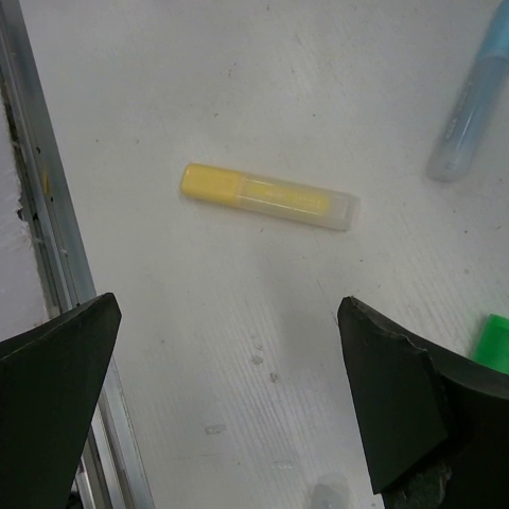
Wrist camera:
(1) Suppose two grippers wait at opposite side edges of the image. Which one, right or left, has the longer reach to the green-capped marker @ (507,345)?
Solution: left
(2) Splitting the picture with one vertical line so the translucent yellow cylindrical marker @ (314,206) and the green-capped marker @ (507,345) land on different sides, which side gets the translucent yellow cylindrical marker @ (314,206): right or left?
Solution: left
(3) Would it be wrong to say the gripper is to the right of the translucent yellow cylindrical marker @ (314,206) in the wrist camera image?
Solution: yes
